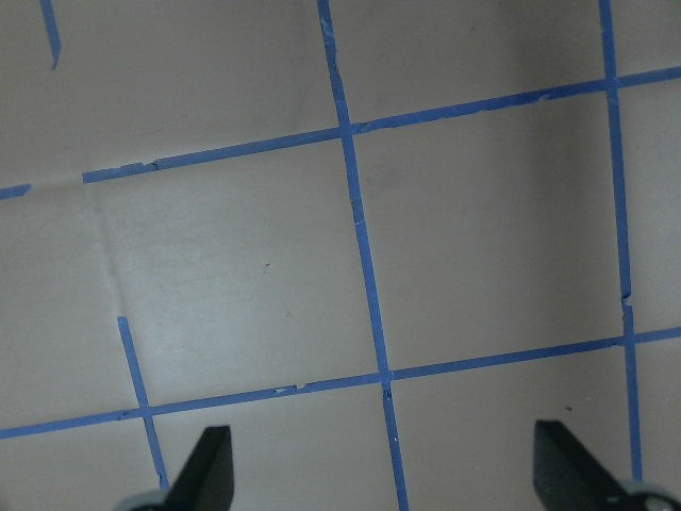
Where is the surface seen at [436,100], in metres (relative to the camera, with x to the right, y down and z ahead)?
(0.083, -0.137, 0.439)

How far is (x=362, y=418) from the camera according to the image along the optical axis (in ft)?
1.629

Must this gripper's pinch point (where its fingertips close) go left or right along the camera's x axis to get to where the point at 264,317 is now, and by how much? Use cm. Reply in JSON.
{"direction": "left", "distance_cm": 8.8}

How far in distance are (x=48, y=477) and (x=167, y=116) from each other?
0.397 meters

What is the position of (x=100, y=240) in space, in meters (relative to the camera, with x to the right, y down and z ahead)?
(-0.230, -0.015, 0.471)

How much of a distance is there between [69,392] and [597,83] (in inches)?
22.89

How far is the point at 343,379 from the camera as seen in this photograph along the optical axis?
0.489 meters

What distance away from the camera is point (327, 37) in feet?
1.417

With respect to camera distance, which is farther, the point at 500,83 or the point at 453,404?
the point at 453,404

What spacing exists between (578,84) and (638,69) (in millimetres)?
53

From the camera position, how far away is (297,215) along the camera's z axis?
46.1 centimetres

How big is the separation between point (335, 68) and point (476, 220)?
0.612 ft

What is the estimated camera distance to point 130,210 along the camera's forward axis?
0.465m

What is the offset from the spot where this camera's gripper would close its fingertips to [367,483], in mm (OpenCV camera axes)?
(14, 177, 349)

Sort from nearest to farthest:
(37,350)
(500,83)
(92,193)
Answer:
1. (500,83)
2. (92,193)
3. (37,350)

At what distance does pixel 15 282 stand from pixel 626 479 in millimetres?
641

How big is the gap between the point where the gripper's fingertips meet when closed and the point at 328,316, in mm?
319

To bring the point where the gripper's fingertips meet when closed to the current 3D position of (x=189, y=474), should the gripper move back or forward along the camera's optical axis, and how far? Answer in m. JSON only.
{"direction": "back", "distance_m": 0.042}

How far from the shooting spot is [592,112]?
0.437 meters

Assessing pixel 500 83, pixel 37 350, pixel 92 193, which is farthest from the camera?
pixel 37 350

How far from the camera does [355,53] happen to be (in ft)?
1.423

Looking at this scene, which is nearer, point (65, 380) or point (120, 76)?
point (120, 76)

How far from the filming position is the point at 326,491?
0.513 m

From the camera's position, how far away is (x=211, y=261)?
0.471m

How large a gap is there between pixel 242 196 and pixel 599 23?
34.7 centimetres

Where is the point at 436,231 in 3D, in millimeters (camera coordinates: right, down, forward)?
(87, -22, 460)

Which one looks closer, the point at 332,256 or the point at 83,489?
the point at 332,256
